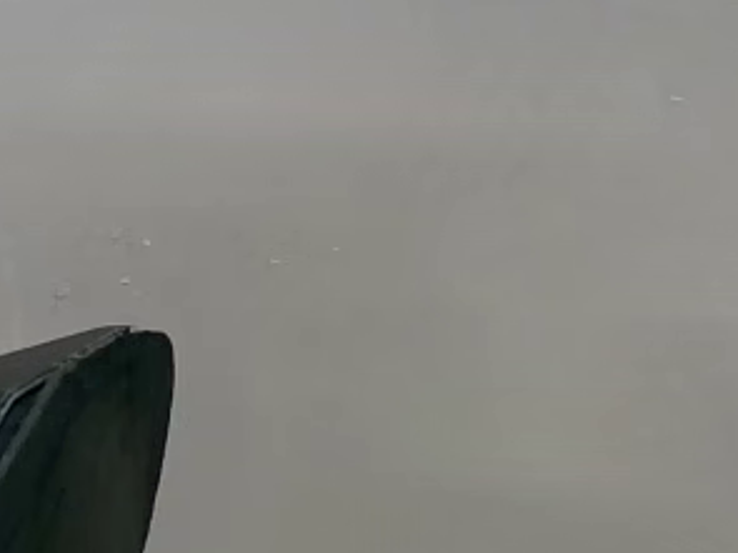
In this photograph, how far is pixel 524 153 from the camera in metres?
0.175

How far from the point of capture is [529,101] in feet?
0.598

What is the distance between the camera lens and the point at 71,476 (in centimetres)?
7.4

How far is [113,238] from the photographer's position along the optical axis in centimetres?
17.9
